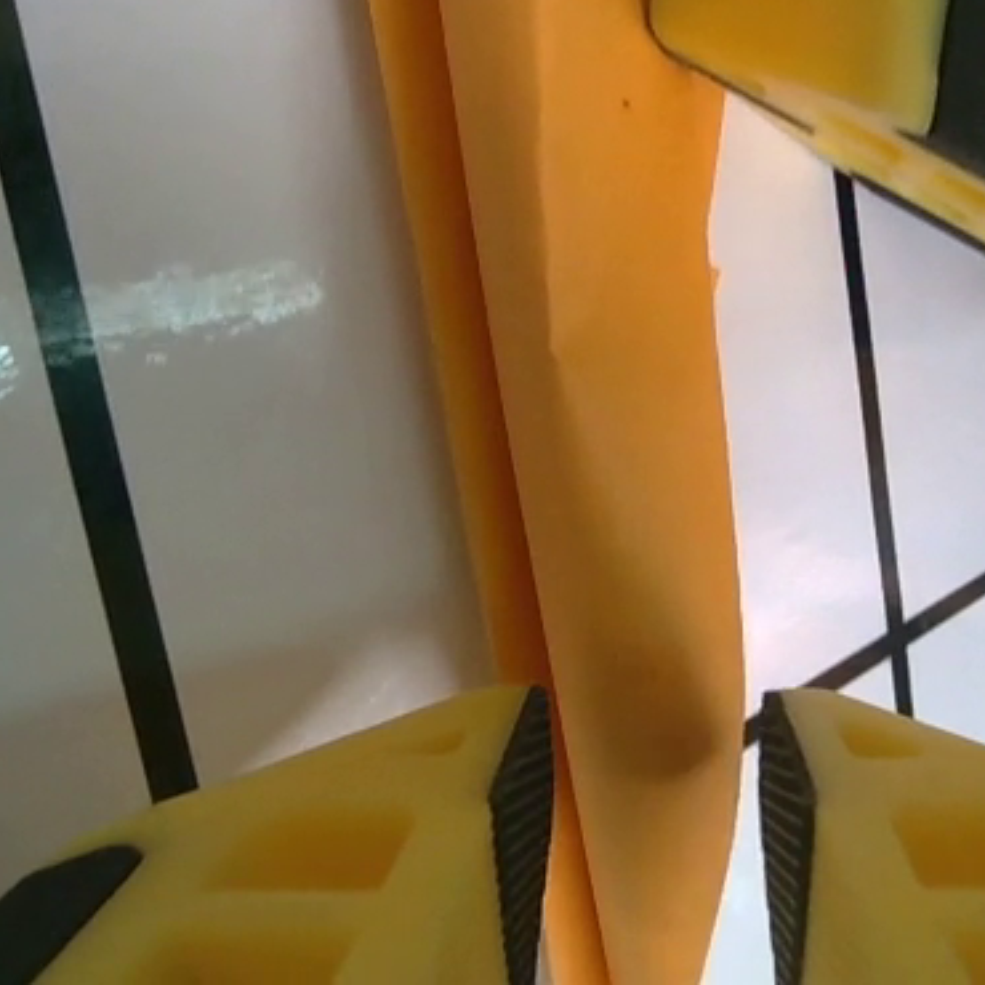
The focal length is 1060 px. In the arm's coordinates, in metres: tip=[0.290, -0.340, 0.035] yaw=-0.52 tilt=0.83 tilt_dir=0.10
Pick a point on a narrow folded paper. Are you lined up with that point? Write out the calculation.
Narrow folded paper: at (568, 243)
Where the gripper would land, going straight down: (548, 689)
Gap right in the picture ≈ 0.001 m
Gap up in the picture ≈ 0.046 m
Picture right, in the arm's axes = (cos(yaw), sin(yaw)) = (cos(-0.52), sin(-0.52)) = (0.868, -0.497)
Picture up, in the arm's axes = (-sin(yaw), cos(yaw)) = (0.497, 0.868)
Move = gap right × picture right + gap up × picture up = 0.001 × (0.868, -0.497) + 0.046 × (0.497, 0.868) = (0.024, 0.039) m
Goal = tip + move = (0.290, -0.340) + (0.024, 0.039) = (0.314, -0.301) m
Length of the move = √(0.024² + 0.039²) = 0.046 m
Lined up (within 0.02 m)? 0.046 ≥ 0.02, so no
